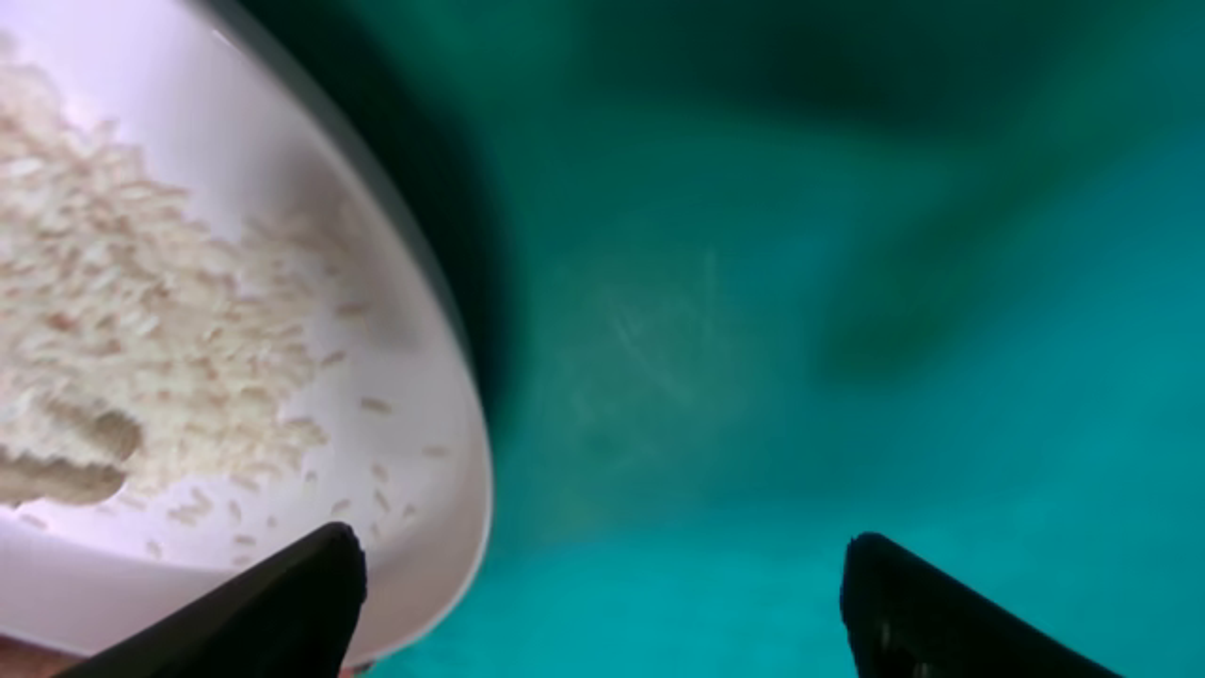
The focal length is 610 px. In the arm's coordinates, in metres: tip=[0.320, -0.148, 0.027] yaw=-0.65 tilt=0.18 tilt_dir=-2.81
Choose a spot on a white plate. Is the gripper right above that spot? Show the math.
White plate: at (153, 72)
Going straight down, the gripper lands at: (613, 435)
Gap right in the image ≈ -0.061 m
Gap up in the image ≈ 0.065 m
Image right, in the arm's axes = (cos(yaw), sin(yaw)) = (cos(-0.65), sin(-0.65)) = (0.796, -0.605)
Image up, in the arm's axes = (-sin(yaw), cos(yaw)) = (0.605, 0.796)
Move = gap right × image right + gap up × image up = -0.061 × (0.796, -0.605) + 0.065 × (0.605, 0.796) = (-0.009, 0.089) m
New position = tip + move = (0.320, -0.148) + (-0.009, 0.089) = (0.311, -0.059) m
Distance to move = √((-0.009)² + 0.089²) = 0.089 m
Lined up (within 0.02 m)? 0.089 ≥ 0.02, so no
